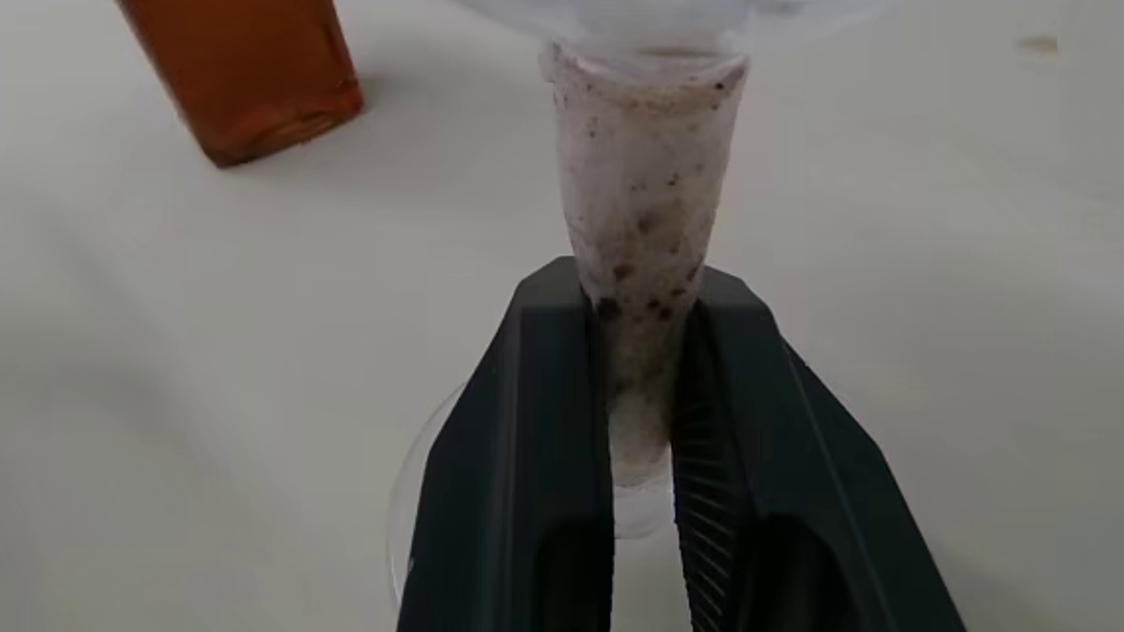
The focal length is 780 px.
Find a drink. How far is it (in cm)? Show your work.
Position in the image: (241, 36)
Edges: (164, 81), (338, 25)
Apparent size = √((338 − 164)² + (81 − 25)²) = 183 px
Actual size ≈ 5.3 cm
Depth = focal length × actual size ÷ apparent size = 780 × 5.3 ÷ 183 = 22.6 cm
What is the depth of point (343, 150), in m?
0.25
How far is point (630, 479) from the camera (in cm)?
9.5
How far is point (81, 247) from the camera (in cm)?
22.8
